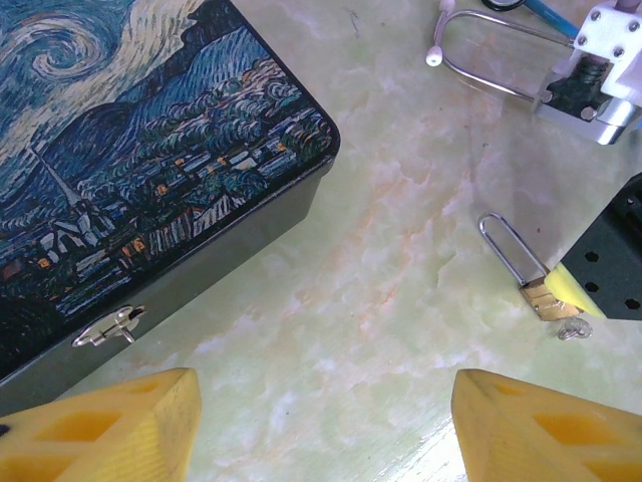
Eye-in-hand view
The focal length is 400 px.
I need to move sideways to line up with the painted box near x=166, y=148, and the move is 6 cm left.
The along-axis distance from the fingertips to the painted box near x=166, y=148 works out to 9 cm.
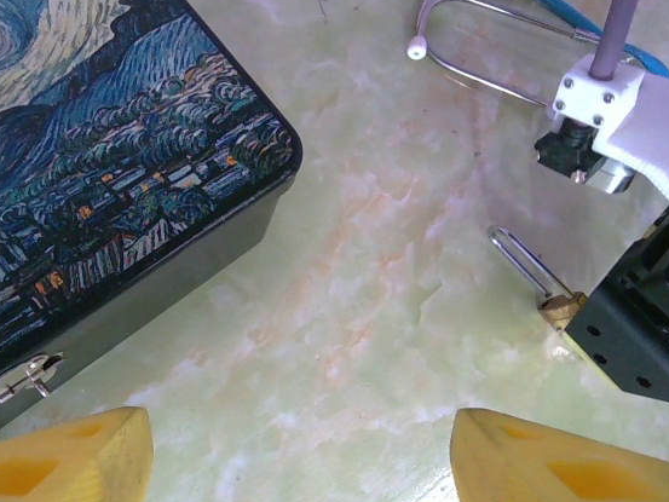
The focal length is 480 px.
I need to move sideways to line up with the painted box near x=99, y=157, and the move is 7 cm left.
The along-axis distance from the fingertips to the painted box near x=99, y=157 works out to 8 cm.
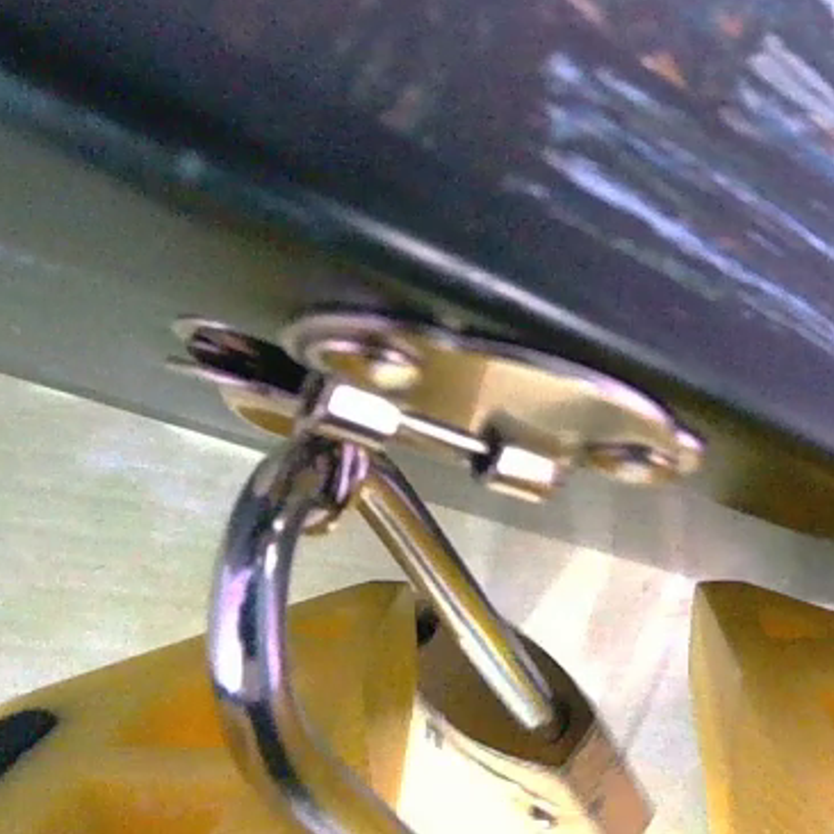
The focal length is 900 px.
I need to move sideways to line up with the brass padlock near x=468, y=723, and the move is 1 cm left.
